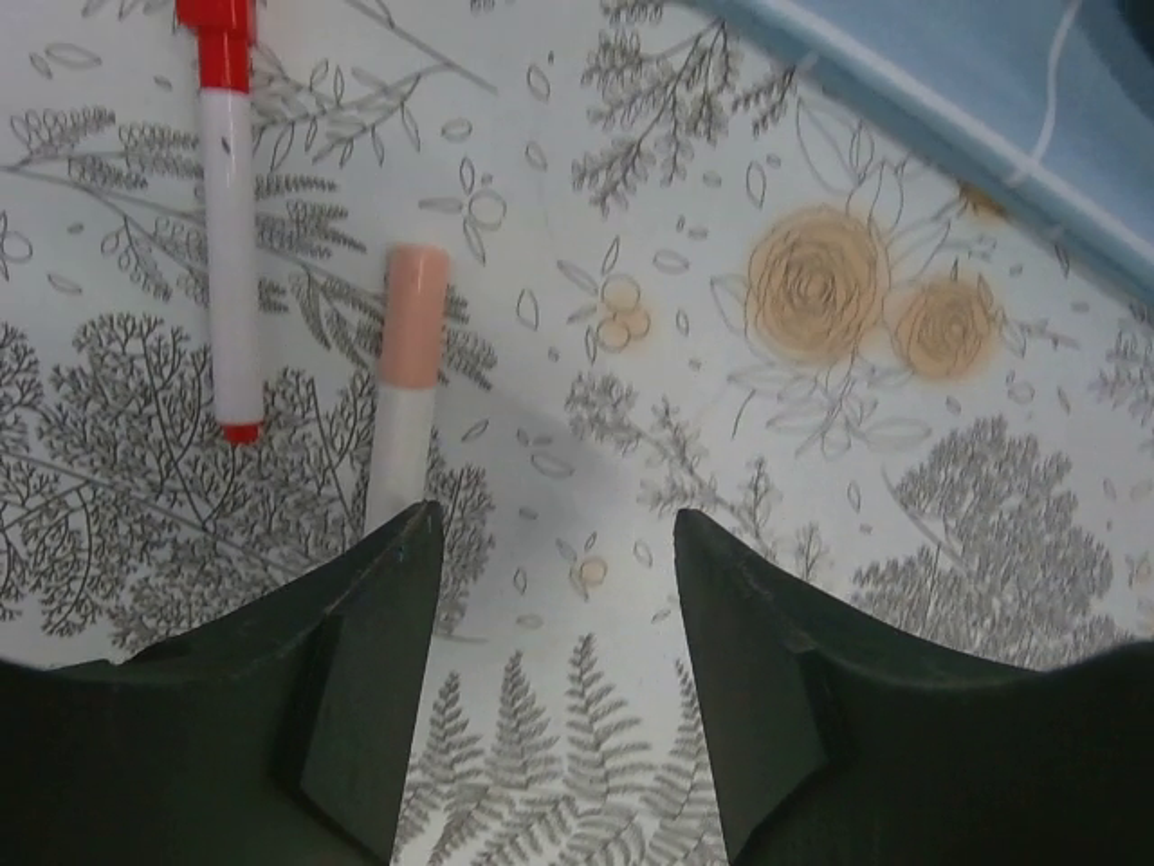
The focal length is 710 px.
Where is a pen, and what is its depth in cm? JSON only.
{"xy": [419, 269], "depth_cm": 15.2}
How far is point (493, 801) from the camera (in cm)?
20.0
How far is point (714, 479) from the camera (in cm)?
18.8
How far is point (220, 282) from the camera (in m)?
0.15
